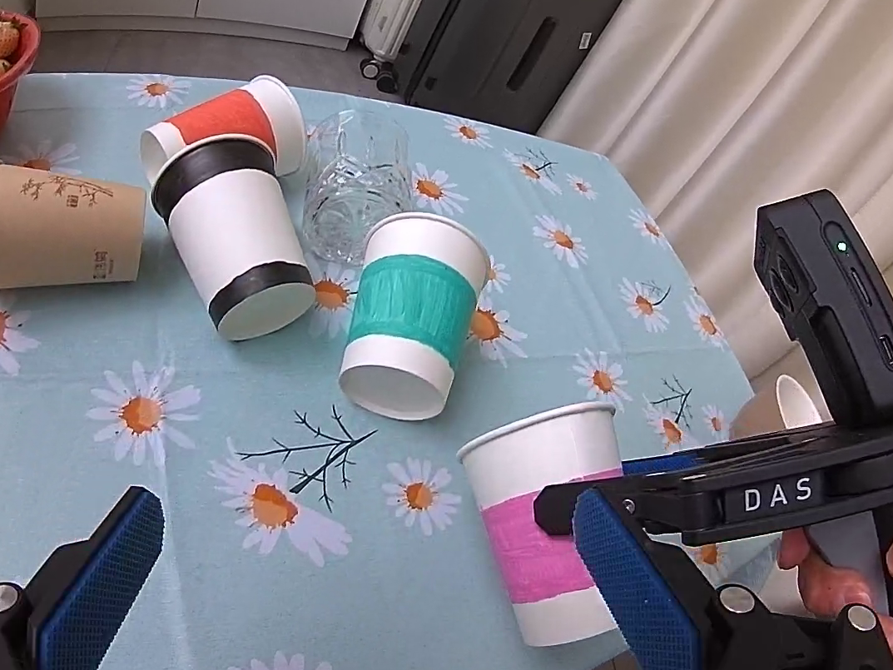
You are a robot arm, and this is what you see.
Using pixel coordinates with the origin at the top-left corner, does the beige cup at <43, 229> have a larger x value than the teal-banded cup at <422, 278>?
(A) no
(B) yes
(A) no
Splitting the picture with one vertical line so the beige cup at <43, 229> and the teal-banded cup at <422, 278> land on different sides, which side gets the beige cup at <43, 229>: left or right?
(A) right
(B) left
(B) left
